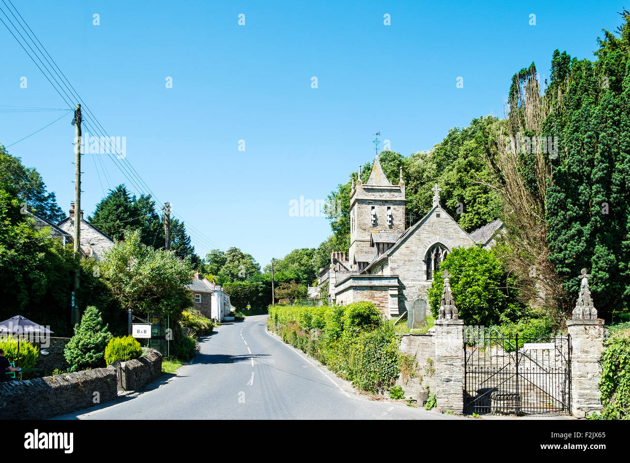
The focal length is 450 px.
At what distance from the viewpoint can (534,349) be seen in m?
16.4

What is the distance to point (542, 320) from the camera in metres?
21.0

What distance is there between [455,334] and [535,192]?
10328 millimetres

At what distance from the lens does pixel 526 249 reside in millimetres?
20406

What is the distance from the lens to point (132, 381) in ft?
53.1

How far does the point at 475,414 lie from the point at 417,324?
50.2 feet

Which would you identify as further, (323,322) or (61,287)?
(323,322)

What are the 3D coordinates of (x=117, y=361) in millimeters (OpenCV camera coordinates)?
(-7284, 4770, 16562)

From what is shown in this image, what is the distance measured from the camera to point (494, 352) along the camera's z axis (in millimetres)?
19188

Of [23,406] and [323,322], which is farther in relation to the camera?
[323,322]

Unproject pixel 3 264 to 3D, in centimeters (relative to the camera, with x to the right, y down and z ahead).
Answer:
(-1271, 135, 1834)

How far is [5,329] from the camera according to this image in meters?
15.1

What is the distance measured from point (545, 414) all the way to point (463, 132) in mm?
43684

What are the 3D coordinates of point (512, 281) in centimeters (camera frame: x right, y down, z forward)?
(1001, 252, 2283)

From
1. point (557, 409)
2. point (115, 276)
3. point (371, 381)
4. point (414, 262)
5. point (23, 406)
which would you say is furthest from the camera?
point (414, 262)

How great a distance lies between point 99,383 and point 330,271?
35.0m

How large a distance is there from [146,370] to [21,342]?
5193 millimetres

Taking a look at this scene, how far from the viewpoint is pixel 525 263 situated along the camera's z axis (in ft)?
68.0

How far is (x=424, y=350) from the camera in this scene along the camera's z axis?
1580cm

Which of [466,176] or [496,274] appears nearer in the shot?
[496,274]

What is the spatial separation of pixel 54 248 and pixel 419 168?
149ft

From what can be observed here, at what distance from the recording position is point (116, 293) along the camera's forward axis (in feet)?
76.6

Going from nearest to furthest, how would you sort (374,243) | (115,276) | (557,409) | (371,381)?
(557,409) → (371,381) → (115,276) → (374,243)
